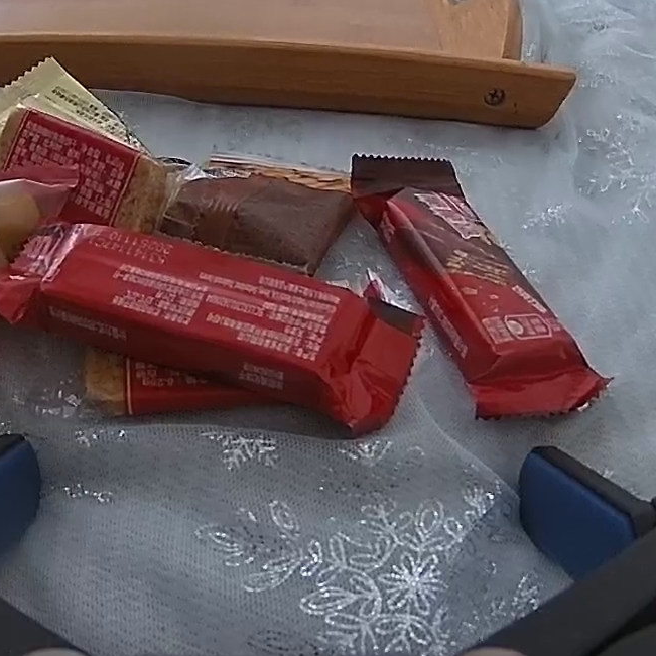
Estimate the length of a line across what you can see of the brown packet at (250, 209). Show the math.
True span ≈ 4.6 cm
Edges: (169, 196), (345, 226)
Span in pixels = √((345 − 169)² + (226 − 196)²) = 179 px
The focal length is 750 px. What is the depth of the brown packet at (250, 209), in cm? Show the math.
Depth = focal length × true span ÷ span in pixels = 750 × 4.6 ÷ 179 = 19.3 cm
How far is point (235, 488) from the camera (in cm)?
14.0
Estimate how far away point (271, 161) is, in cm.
24.5
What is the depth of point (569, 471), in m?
0.116
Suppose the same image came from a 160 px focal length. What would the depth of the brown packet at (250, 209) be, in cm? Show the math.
Depth = focal length × true span ÷ span in pixels = 160 × 4.6 ÷ 179 = 4.1 cm
